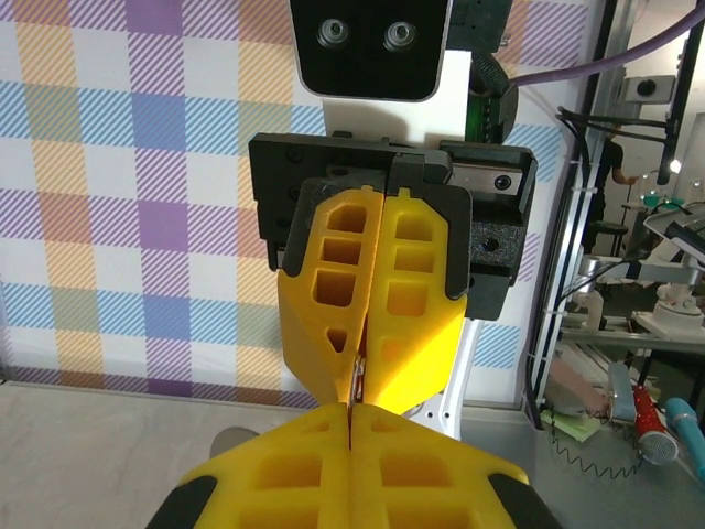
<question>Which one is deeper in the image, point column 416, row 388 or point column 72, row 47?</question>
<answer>point column 72, row 47</answer>
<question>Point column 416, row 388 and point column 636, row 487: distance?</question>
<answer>roughly 74.9 cm</answer>
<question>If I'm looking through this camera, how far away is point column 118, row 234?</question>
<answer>roughly 77.2 cm</answer>
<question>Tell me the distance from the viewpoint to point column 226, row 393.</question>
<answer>roughly 85.5 cm</answer>
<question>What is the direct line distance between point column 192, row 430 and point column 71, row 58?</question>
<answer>roughly 62.7 cm</answer>
